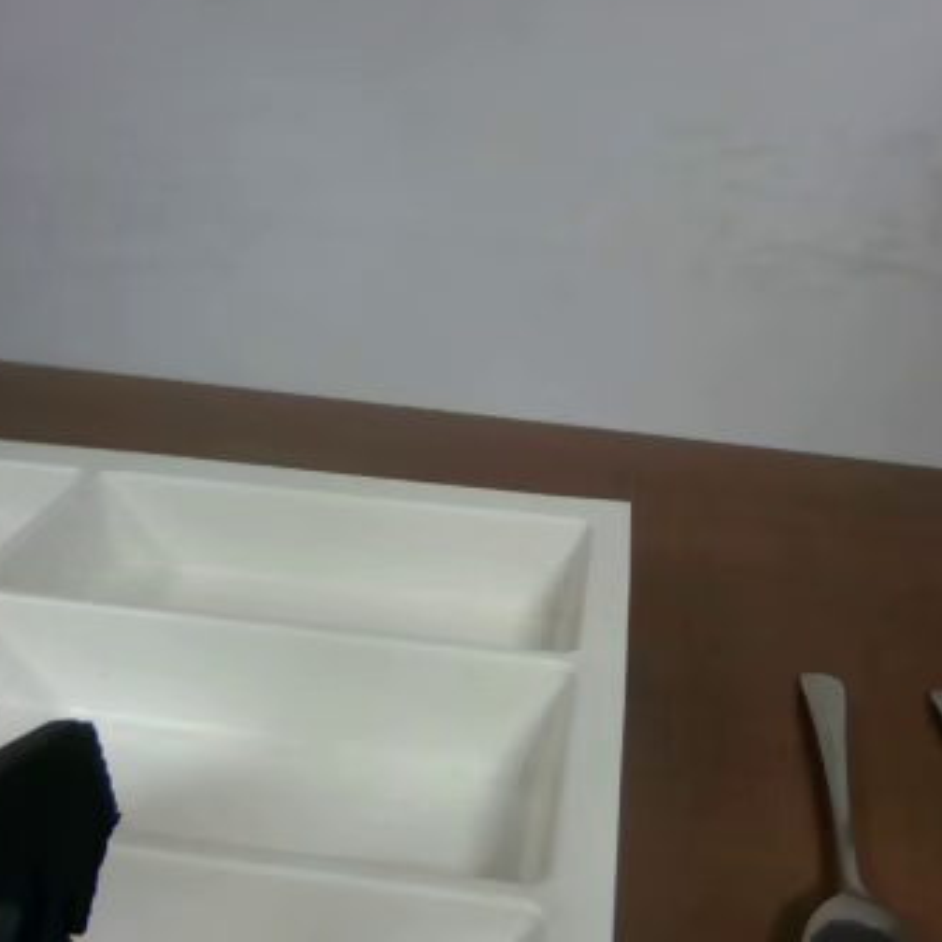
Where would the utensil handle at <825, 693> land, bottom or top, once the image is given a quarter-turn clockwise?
bottom
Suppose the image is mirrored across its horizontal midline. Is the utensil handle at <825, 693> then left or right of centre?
right
